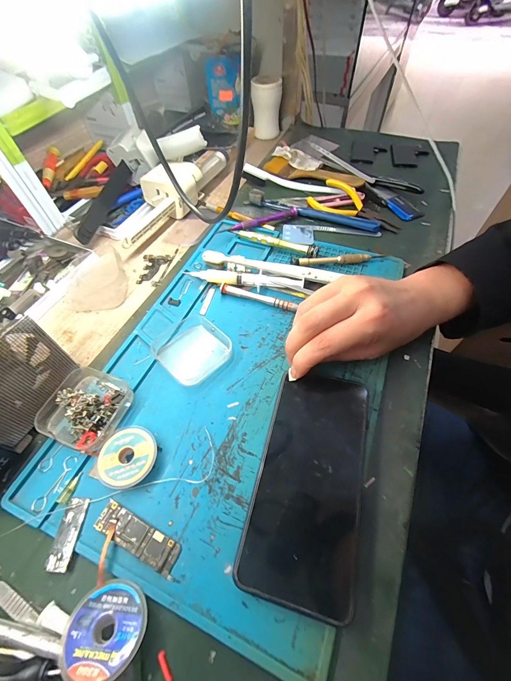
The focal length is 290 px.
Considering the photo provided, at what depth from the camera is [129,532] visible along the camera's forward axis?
203 millimetres

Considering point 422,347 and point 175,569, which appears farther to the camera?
point 422,347

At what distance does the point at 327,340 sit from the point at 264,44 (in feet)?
1.845

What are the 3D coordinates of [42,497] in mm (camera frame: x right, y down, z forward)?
(-161, 119, 220)

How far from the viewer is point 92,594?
0.182 metres

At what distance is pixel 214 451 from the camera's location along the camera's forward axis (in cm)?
23.5

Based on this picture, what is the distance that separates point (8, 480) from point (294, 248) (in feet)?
1.163

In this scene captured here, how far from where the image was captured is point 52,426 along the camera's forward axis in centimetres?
24.5

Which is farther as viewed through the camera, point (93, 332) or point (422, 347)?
point (93, 332)

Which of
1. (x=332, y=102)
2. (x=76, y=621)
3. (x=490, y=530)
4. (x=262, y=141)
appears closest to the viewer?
(x=76, y=621)

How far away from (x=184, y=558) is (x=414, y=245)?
402 millimetres

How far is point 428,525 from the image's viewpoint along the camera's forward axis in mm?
434

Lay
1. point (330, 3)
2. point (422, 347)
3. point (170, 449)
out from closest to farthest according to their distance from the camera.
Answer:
point (170, 449) < point (422, 347) < point (330, 3)

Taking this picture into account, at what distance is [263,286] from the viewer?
330 mm

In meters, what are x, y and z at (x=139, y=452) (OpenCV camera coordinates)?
(-0.090, 0.087, 0.226)

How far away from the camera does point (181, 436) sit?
0.799 ft

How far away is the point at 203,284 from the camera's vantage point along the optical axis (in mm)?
335

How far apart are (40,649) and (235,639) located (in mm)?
113

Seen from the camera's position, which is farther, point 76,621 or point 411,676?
point 411,676

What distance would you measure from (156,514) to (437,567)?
0.381 meters

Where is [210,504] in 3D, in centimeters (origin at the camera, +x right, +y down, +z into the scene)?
(-3.3, 12.1, 21.4)

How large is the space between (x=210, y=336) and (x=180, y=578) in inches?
7.58

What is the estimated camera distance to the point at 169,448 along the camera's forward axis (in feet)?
0.780
